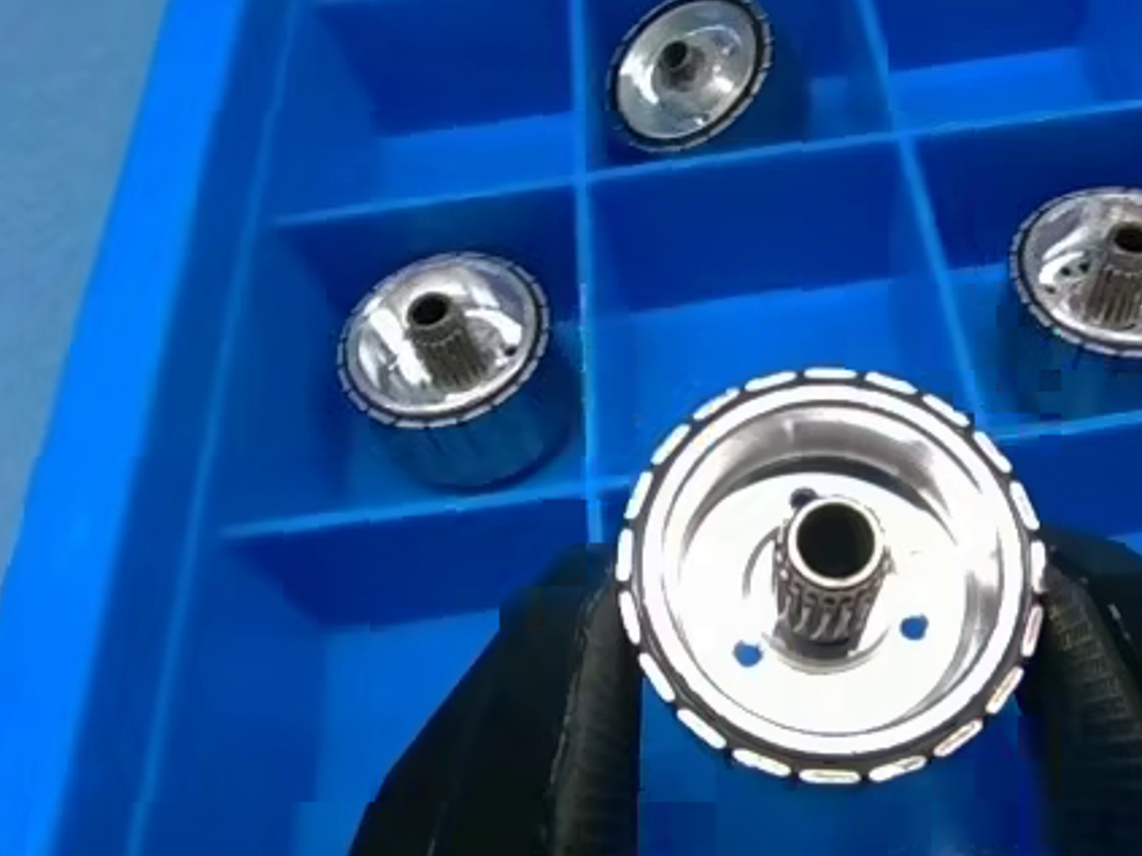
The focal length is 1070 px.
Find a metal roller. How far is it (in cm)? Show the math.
Pixel: (832, 554)
Opposite edges: (616, 577), (1043, 577)
Size in pixels = 1043 − 616 = 427 px
Actual size ≈ 3.9 cm
Depth = focal length × actual size ÷ size in pixels = 1070 × 3.9 ÷ 427 = 9.8 cm
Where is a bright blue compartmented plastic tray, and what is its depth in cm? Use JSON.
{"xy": [244, 603], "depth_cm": 14.1}
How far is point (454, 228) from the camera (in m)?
0.178
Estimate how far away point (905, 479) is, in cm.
10.6
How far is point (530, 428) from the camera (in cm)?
17.3
